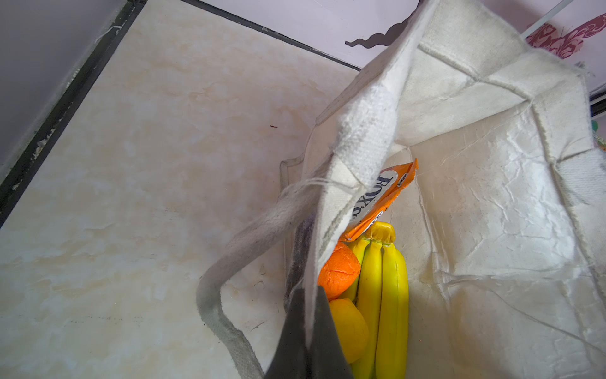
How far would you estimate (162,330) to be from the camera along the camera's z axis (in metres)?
0.241

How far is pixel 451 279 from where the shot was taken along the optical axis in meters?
0.264

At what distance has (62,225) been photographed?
9.65 inches

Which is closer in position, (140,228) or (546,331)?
(546,331)

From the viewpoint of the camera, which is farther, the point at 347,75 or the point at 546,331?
the point at 347,75

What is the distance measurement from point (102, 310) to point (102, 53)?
1.203 feet

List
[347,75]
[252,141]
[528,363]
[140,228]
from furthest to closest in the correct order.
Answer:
[347,75], [252,141], [140,228], [528,363]

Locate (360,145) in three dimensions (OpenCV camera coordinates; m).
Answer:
(0.022, -0.014, 0.085)

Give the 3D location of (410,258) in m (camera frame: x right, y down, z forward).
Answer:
(0.153, 0.106, 0.307)

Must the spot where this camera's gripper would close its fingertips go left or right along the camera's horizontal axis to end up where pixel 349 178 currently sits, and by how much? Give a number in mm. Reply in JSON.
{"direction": "right", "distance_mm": 19}

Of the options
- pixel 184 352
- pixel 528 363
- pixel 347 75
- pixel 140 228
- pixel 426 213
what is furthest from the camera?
pixel 347 75

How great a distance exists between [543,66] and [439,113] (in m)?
0.065

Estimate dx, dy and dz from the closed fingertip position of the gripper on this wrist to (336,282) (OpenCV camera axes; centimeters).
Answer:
(4.0, 6.6, 16.5)

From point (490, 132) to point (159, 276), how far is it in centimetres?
39.7

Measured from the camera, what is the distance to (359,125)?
8.4 cm

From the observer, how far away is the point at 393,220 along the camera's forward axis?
1.105 feet

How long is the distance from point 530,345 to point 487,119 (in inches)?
7.95

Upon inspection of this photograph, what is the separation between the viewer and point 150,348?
23.2 centimetres

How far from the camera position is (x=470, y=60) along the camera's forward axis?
0.136 meters

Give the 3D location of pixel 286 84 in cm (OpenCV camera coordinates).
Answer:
(-3.9, -19.0, 44.6)

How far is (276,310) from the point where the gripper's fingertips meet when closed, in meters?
0.226

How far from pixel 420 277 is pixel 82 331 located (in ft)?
1.309

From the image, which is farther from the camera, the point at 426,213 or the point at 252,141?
the point at 252,141

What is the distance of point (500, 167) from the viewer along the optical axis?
0.214m

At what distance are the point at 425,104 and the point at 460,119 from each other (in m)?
0.057

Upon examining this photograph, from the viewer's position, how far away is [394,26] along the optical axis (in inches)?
19.52

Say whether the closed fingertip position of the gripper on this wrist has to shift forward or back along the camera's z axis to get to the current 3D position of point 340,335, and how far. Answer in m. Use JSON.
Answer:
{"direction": "forward", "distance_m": 0.137}
